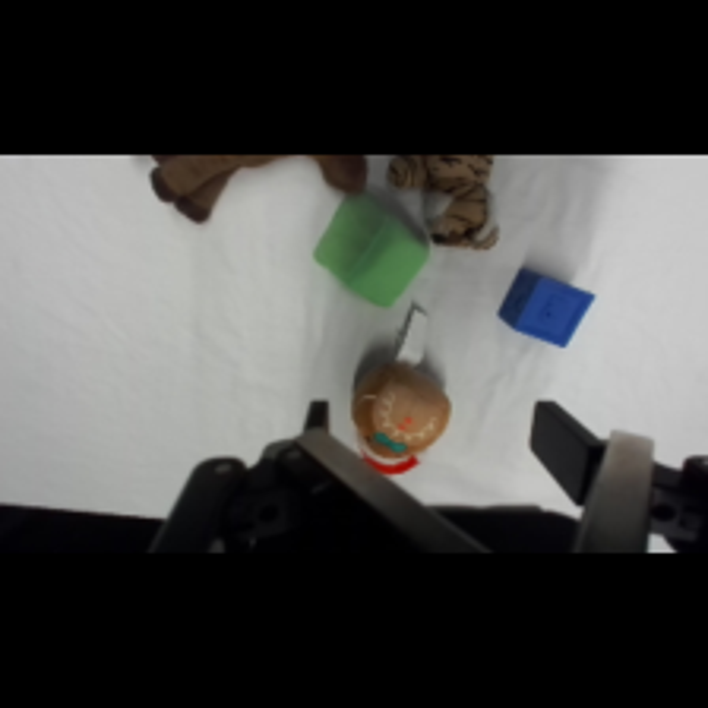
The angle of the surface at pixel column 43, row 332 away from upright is 90 degrees.
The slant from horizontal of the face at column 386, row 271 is 41 degrees.
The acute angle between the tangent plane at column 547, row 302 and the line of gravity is 87 degrees.
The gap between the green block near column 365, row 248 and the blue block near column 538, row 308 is 8.8 cm.
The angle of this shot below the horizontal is 70 degrees.
